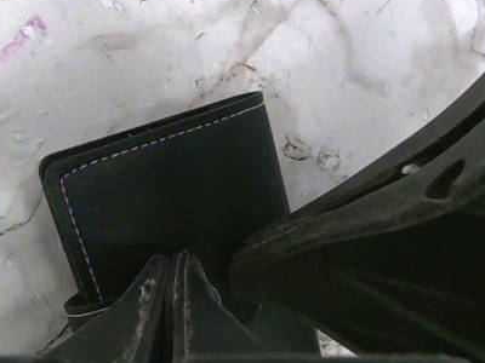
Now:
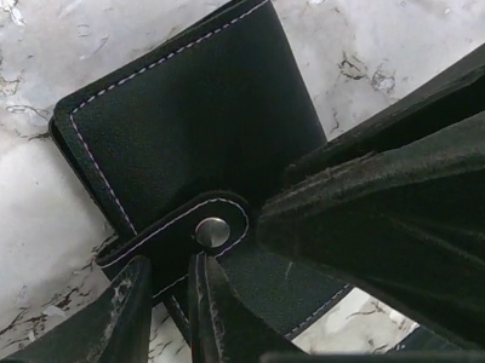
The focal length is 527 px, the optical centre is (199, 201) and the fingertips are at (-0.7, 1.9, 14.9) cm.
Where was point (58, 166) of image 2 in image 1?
out of view
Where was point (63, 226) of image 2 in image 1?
[6, 334]
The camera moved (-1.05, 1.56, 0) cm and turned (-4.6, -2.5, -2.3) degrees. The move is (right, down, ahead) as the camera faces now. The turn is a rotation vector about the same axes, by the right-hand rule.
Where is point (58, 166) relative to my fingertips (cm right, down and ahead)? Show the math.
Match in image 1: out of view, so can't triangulate
Depth by eye ≈ 14.8 cm
Right of the camera = (x - centre x) * depth / focal length = (58 - 199) * 14.8 / 527 = -4.0 cm
Down from the camera = (y - centre y) * depth / focal length = (166 - 201) * 14.8 / 527 = -1.0 cm
From the fingertips = (right, down, depth) - fingertips = (-4.0, -1.0, 14.8) - (-0.7, 1.9, 14.9) = (-3.3, -2.9, -0.1) cm
Between the fingers? no
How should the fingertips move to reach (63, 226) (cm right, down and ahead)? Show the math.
Match in image 1: (6, 334)
Lens distortion: small
Without the rotation = (6, 334) rotated by (4.6, 2.5, 2.3) degrees = (30, 281)
Disparity in y = 281 - 226 = 55 px
Pixels from centre = 281 - 201 = 80 px
Depth = (focal length * move down - pixels from centre * move ahead) / disparity = (527 * 1.56 - 80 * 0) / 55 = (822.12 - 0) / 55 = 822.12 / 55 = 14.9 cm
Right of the camera = (x - centre x) * depth / focal length = (63 - 199) * 14.9 / 527 = -3.8 cm
Down from the camera = (y - centre y) * depth / focal length = (226 - 201) * 14.9 / 527 = 0.7 cm
From the fingertips = (right, down, depth) - fingertips = (-3.8, 0.7, 14.9) - (-0.7, 1.9, 14.9) = (-3.1, -1.2, 0.0) cm
Between the fingers? maybe
